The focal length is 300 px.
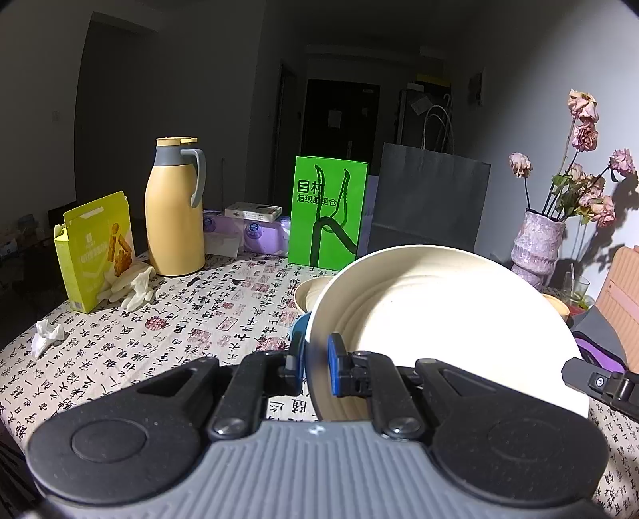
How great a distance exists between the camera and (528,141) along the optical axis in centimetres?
124.7

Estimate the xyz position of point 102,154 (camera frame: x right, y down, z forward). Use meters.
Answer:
(-2.707, -1.398, 2.829)

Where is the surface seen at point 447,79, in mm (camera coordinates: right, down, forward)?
(1550, -2229, 2809)

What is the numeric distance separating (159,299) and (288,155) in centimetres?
403.4

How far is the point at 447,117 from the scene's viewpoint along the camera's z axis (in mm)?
2715

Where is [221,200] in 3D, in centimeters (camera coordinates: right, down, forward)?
(-103.8, -70.3, 304.4)

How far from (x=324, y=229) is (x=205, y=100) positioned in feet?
9.061

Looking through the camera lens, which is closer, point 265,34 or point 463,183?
point 463,183

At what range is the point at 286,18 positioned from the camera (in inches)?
108.04

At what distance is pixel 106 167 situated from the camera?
2.901m

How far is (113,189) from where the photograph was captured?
3.026 m

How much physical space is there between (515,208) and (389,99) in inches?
143.77

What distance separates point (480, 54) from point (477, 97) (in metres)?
0.415

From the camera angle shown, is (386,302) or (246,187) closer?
(386,302)

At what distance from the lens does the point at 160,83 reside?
8.312 ft

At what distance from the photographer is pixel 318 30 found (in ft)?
10.742

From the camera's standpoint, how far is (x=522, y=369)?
17.6cm

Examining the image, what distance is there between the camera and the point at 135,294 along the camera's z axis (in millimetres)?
531

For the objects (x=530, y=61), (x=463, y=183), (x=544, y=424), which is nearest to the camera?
(x=544, y=424)

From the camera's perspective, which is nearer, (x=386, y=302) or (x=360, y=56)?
(x=386, y=302)

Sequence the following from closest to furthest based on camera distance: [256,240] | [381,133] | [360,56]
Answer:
[256,240]
[360,56]
[381,133]

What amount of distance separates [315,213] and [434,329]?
568mm

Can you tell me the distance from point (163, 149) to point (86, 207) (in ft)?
0.703
